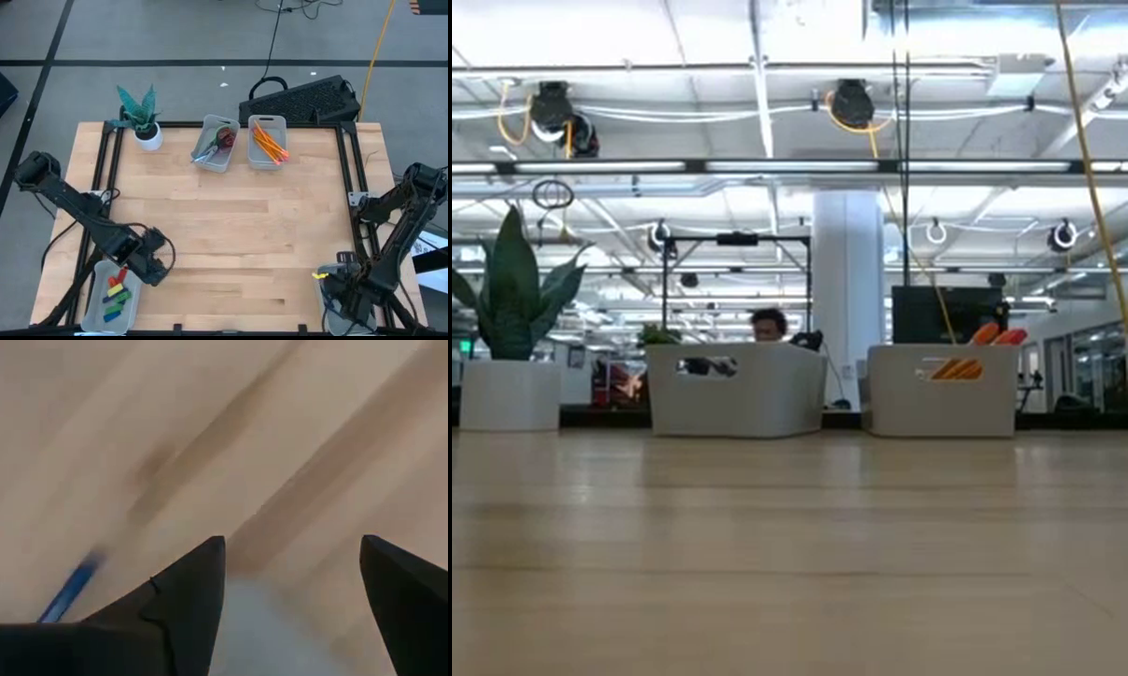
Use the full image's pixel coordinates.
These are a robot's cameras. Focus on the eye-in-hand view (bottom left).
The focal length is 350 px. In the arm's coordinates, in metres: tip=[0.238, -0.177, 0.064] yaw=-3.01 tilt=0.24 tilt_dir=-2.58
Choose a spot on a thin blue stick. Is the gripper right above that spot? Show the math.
Thin blue stick: at (69, 592)
Spot straight below the gripper: (253, 497)
Error right in the picture ≈ -0.093 m
Error up in the picture ≈ -0.043 m
Picture right, in the arm's axes = (cos(yaw), sin(yaw)) = (cos(-3.01), sin(-3.01)) = (-0.991, -0.131)
Picture up, in the arm's axes = (-sin(yaw), cos(yaw)) = (0.131, -0.991)
Move = error right × picture right + error up × picture up = -0.093 × (-0.991, -0.131) + (-0.043) × (0.131, -0.991) = (0.087, 0.055) m
New position = tip + move = (0.238, -0.177) + (0.087, 0.055) = (0.325, -0.122) m
Distance to move = √(0.087² + 0.055²) = 0.103 m
Lined up (within 0.02 m)? 0.103 ≥ 0.02, so no
